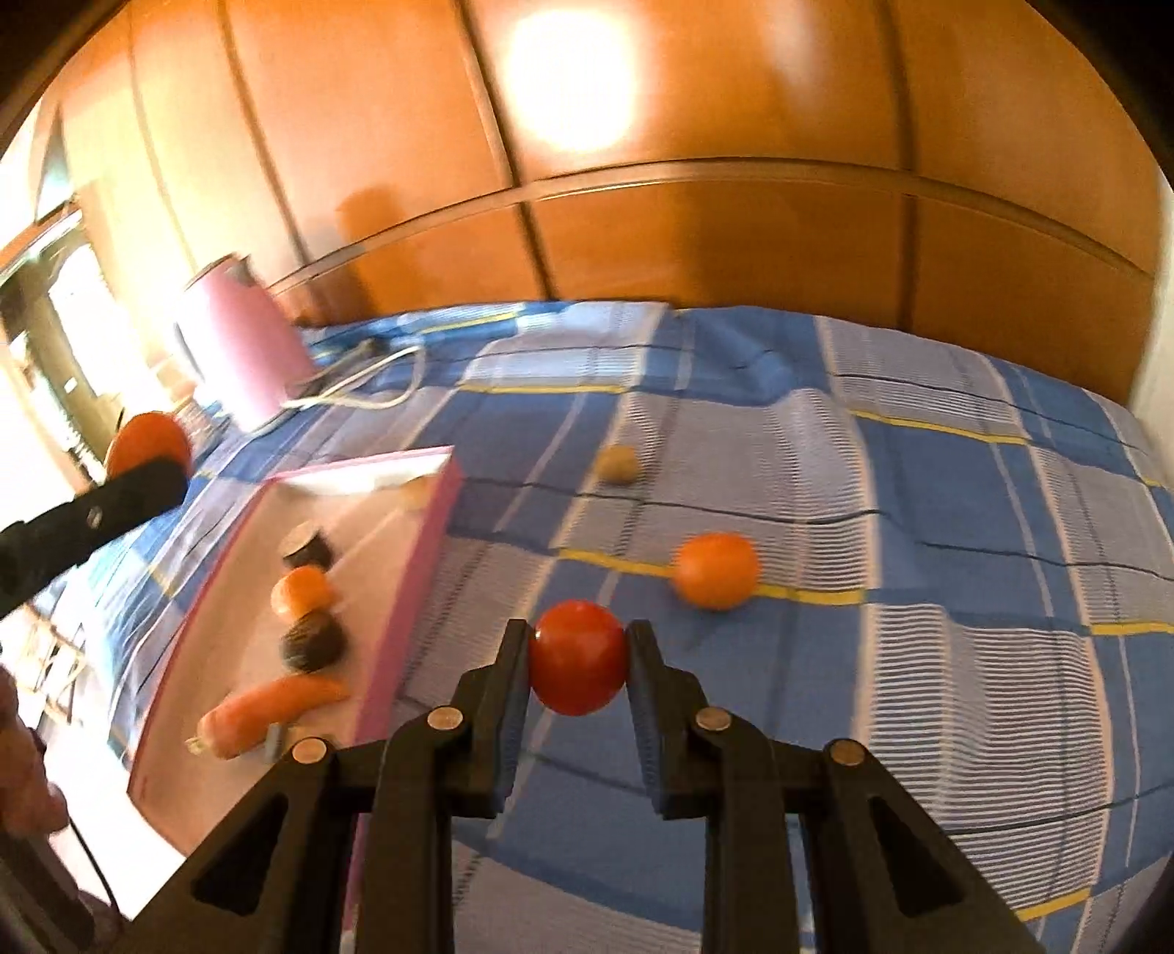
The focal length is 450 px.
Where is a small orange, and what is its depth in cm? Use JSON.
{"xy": [715, 568], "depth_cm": 18.9}
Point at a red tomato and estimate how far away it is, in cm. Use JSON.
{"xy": [577, 647], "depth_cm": 10.5}
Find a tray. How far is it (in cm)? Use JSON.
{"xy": [385, 534], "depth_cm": 28.6}
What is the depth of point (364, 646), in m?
0.224
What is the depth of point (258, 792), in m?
0.050
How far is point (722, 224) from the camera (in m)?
0.344
